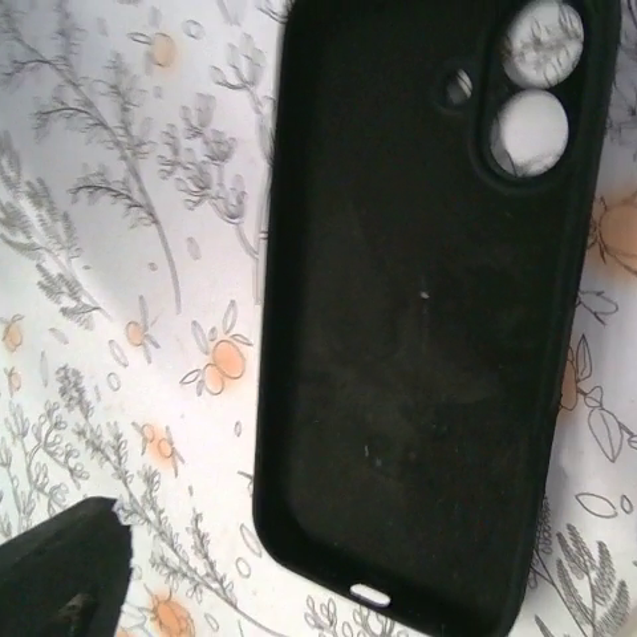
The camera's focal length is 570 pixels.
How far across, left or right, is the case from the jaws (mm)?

right by 6 mm

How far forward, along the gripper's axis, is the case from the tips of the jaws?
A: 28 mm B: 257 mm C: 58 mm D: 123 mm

C

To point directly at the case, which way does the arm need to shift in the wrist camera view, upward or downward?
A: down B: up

B

